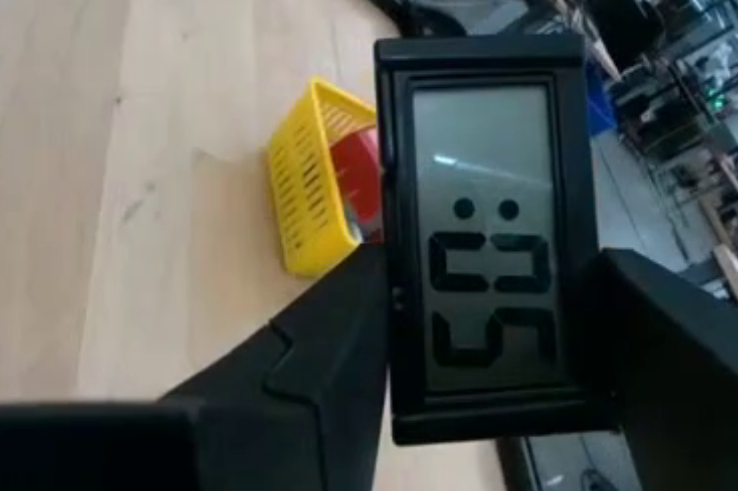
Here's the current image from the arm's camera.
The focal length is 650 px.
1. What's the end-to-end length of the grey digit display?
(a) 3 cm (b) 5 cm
b
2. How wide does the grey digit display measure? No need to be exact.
2 cm
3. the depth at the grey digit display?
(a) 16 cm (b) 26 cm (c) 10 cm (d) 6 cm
c
